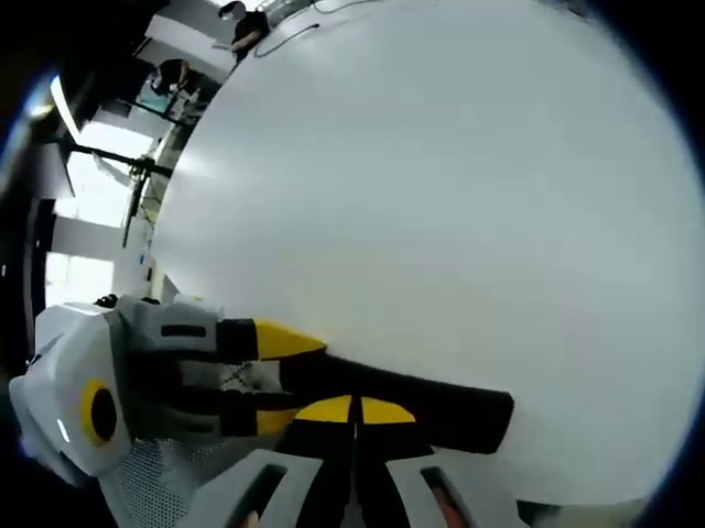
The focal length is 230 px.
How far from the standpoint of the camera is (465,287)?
118mm

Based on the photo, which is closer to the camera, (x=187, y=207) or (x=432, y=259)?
(x=432, y=259)

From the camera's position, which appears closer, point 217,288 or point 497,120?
point 497,120

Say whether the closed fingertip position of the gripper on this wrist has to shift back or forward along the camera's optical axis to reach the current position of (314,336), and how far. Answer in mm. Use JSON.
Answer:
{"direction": "forward", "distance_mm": 35}

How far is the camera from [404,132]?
0.145 metres

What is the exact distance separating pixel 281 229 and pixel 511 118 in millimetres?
210

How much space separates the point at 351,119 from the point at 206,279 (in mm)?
253

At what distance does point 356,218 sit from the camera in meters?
0.158

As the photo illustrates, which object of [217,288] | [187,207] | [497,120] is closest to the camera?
[497,120]

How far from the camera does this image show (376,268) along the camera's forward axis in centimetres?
14.6

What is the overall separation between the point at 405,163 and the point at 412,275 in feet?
0.261

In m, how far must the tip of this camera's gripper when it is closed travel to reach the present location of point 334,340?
0.040

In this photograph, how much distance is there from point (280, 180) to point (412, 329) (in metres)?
0.183

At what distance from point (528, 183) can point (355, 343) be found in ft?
0.497

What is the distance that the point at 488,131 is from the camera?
114 millimetres

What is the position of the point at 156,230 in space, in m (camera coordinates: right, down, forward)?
(-0.603, -0.167, 0.514)

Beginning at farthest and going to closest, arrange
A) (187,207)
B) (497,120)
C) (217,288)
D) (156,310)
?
(187,207) → (217,288) → (497,120) → (156,310)

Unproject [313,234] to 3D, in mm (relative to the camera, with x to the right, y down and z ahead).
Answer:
(-30, -38, 175)

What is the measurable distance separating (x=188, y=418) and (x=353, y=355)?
11.5 centimetres

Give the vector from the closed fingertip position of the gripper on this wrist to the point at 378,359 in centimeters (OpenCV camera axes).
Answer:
(0.4, -0.9, 1.0)

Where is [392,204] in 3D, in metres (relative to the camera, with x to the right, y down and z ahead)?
(0.026, -0.053, 0.145)

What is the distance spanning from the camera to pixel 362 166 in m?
0.160

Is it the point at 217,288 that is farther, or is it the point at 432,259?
the point at 217,288

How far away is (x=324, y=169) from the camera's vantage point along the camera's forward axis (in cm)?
17.9

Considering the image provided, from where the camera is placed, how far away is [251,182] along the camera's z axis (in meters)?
0.235

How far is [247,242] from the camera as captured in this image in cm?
21.9

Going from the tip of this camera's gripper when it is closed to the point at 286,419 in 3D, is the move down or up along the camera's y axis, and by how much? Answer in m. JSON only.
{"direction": "down", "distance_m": 0.032}
